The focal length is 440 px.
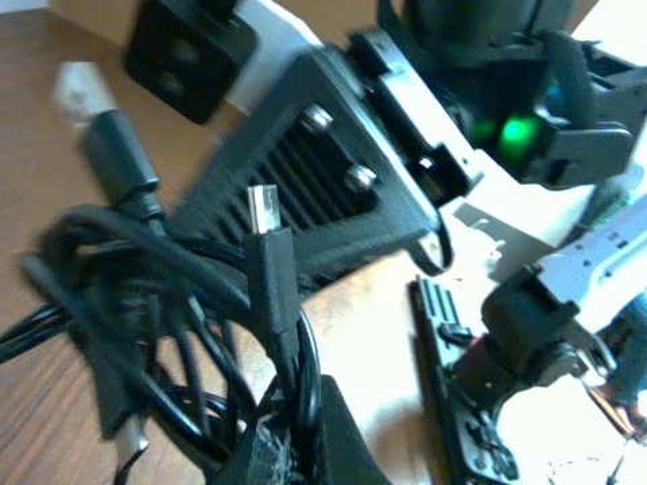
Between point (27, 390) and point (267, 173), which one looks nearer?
point (267, 173)

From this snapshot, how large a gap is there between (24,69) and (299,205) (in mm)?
654

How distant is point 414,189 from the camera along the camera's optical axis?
0.416ft

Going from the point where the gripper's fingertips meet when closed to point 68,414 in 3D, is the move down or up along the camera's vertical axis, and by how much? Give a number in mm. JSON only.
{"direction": "down", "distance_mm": 80}

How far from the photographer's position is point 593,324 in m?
0.386

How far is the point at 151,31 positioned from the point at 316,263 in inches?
4.65

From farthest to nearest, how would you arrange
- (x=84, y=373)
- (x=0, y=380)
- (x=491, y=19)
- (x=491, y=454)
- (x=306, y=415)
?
(x=491, y=454), (x=84, y=373), (x=0, y=380), (x=491, y=19), (x=306, y=415)

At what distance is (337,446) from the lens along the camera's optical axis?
64 millimetres

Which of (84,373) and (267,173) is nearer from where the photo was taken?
(267,173)

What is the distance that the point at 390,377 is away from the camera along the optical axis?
1.524 feet

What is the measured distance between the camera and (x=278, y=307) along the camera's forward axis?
82mm

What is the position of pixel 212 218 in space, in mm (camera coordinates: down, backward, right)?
(-6, -113, -29)

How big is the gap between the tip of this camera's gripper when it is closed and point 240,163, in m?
0.064

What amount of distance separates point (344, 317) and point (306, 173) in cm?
39.6

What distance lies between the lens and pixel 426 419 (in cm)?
44.3

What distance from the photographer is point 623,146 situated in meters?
0.215

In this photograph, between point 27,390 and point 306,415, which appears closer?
point 306,415

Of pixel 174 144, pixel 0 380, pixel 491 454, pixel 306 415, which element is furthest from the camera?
pixel 174 144

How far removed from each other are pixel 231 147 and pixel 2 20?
0.792 meters

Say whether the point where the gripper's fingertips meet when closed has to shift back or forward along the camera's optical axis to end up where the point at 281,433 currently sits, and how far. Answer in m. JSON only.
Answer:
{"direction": "back", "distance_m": 0.027}

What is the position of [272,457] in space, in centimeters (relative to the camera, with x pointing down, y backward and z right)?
(3.0, -6.1, -0.7)

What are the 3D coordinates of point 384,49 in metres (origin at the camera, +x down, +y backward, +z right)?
(-0.063, -0.143, 0.020)

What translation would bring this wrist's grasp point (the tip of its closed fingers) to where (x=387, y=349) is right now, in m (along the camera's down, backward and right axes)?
(0.088, -0.406, 0.076)

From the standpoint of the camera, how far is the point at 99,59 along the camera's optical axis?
0.720 metres

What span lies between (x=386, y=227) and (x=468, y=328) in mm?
464

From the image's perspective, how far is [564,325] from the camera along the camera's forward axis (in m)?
0.378

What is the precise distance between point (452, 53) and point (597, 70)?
0.101m
